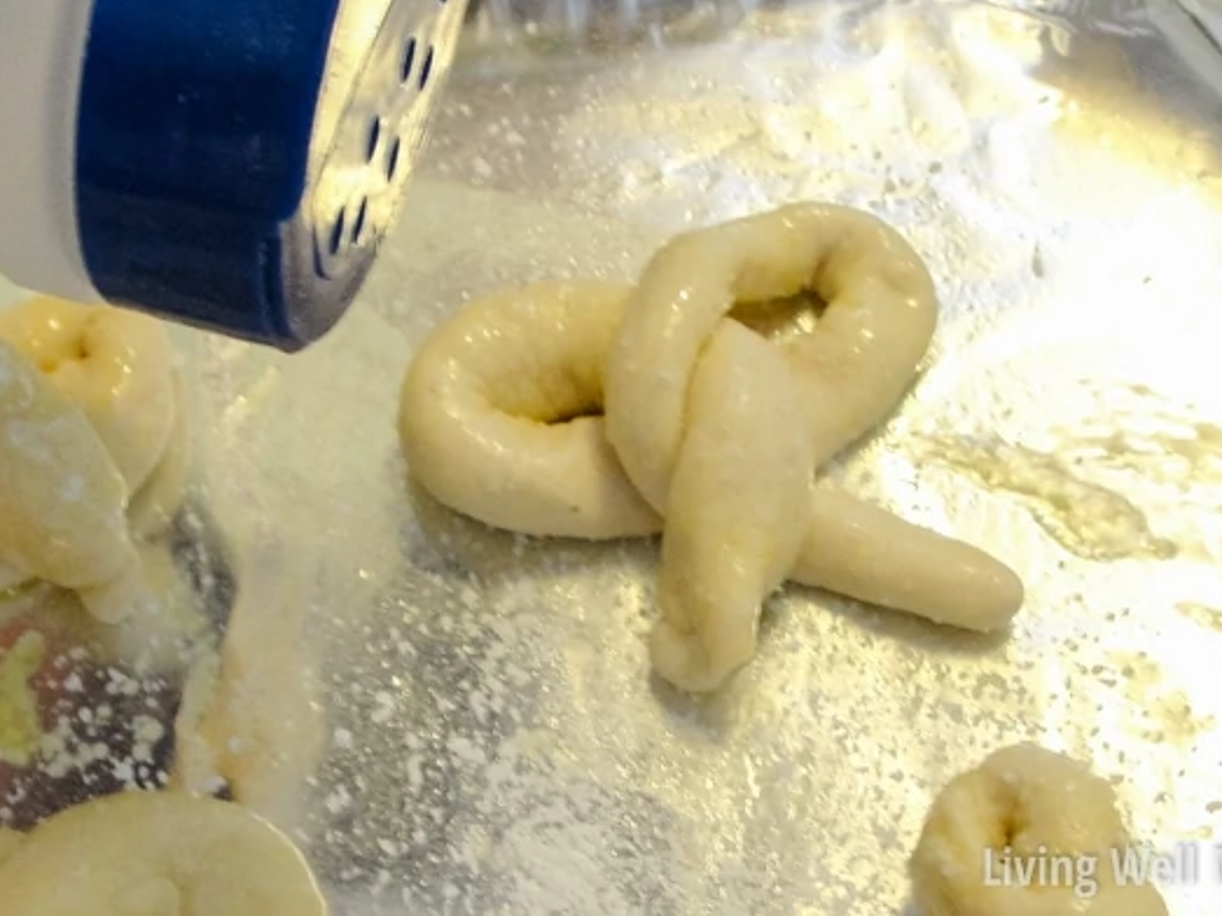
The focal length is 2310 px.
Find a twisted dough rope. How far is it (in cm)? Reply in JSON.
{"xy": [704, 426], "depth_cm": 36.2}
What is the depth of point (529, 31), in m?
0.453
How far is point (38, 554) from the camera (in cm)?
35.6
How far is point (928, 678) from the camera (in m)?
0.376
